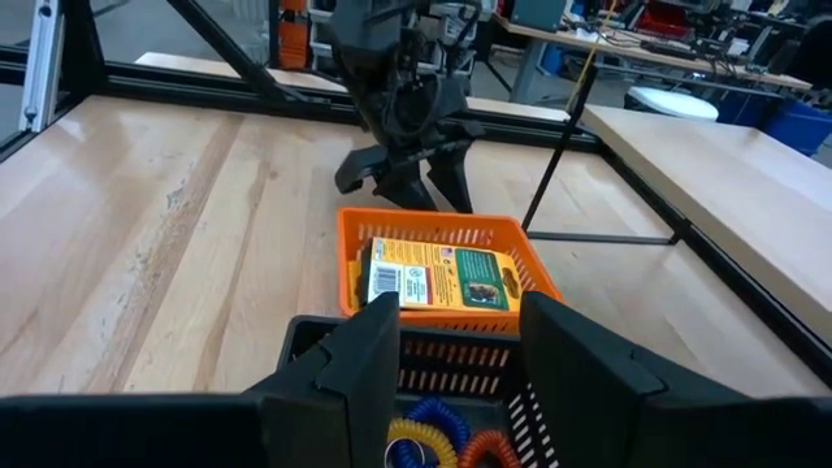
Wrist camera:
Distance from the fingertips to the yellow-and-green crayon box at [436, 281]: 0.193 m.
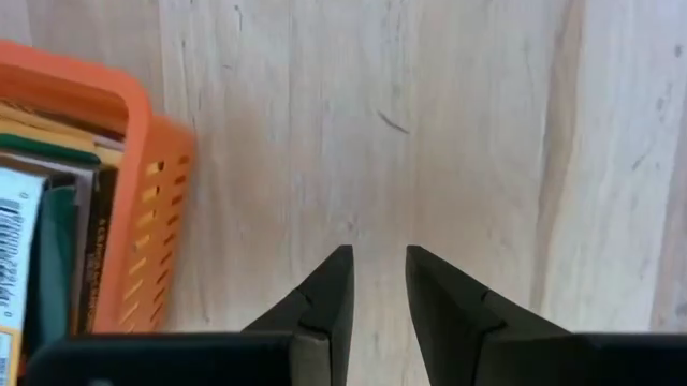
Distance from the fingertips to the orange tray at [140, 214]: 0.068 m.
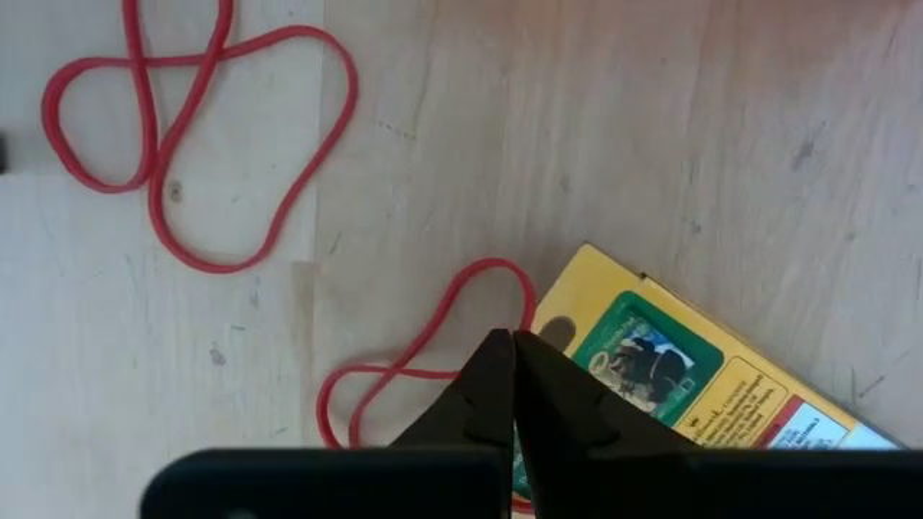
Distance from the fingertips to the yellow-and-green crayon box at [678, 382]: 0.051 m.
